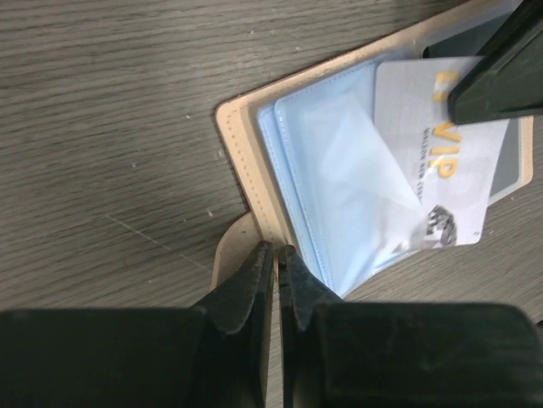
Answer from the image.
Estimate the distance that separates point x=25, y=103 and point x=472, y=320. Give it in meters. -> about 0.118 meters
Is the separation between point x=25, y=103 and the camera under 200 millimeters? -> yes
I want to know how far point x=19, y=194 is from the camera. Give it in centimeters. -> about 10.9 centimeters
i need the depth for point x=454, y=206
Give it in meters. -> about 0.169 meters
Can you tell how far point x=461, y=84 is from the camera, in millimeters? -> about 135 millimeters
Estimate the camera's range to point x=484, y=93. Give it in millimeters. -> about 130 millimeters
